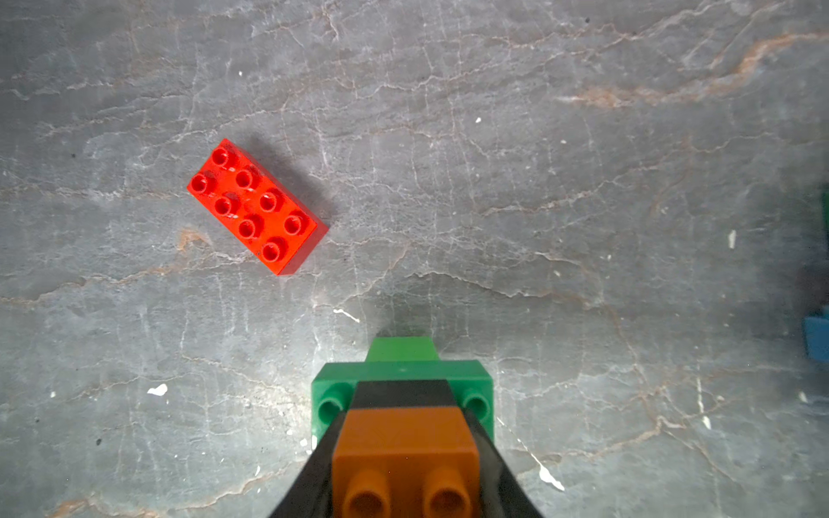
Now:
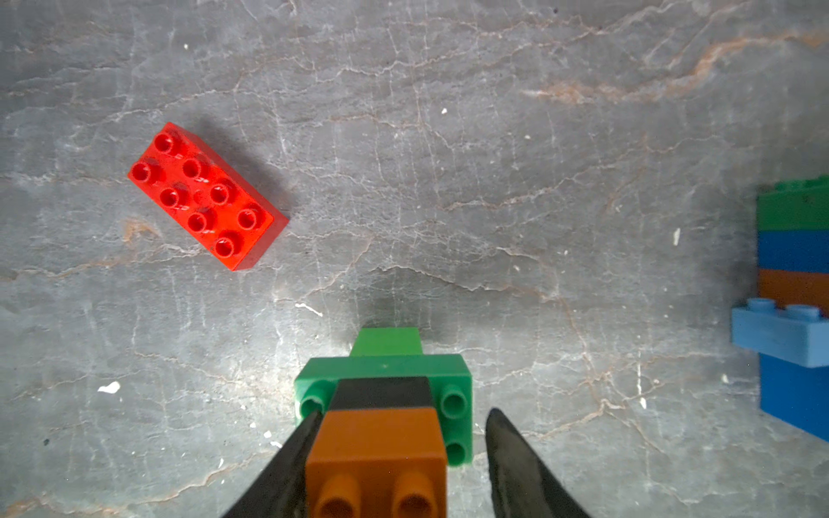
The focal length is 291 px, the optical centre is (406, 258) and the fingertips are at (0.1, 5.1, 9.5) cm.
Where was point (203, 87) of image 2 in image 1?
[254, 108]
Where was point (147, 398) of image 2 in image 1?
[191, 401]
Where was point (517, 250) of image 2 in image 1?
[556, 255]
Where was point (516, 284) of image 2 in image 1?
[557, 290]
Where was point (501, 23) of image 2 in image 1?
[532, 36]
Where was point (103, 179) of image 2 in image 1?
[163, 193]
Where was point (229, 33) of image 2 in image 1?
[278, 59]
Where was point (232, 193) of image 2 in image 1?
[279, 201]
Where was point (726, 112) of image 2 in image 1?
[778, 108]
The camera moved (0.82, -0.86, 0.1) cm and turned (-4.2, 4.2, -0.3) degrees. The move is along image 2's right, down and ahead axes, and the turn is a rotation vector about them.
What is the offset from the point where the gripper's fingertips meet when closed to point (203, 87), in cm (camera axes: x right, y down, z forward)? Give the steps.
Same point in image 1: (254, 108)
Lens distortion: small
Corrected for the turn = (254, 108) rotated by (4.2, -4.2, 0.3) degrees = (219, 72)
Shift in x = 219 - 203 = 16 px
Pixels from centre = 219 - 406 = -187 px
Depth = (focal length × move right - pixels from centre × move ahead) / shift = (291 × 0.82 - (-187) × 0.1) / 16 = (238.62 - (-18.7)) / 16 = 257.32 / 16 = 16.1 cm
Right of the camera ≈ -11.3 cm
Down from the camera ≈ -8.8 cm
Offset = (right, down, depth) - fingertips = (-11.3, -8.8, 16.1) - (0.1, 5.1, 9.5) = (-11.4, -13.9, 6.6) cm
Is that point where the fingertips would close? no
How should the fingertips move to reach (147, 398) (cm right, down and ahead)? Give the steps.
Same point in image 1: (191, 401)
Lens distortion: small, but non-square pixels can throw off triangulation
Estimated depth ≈ 16.0 cm
Right of the camera ≈ -14.3 cm
Down from the camera ≈ 7.3 cm
Offset = (right, down, depth) - fingertips = (-14.3, 7.3, 16.0) - (0.1, 5.1, 9.5) = (-14.4, 2.2, 6.5) cm
Is that point where the fingertips would close? no
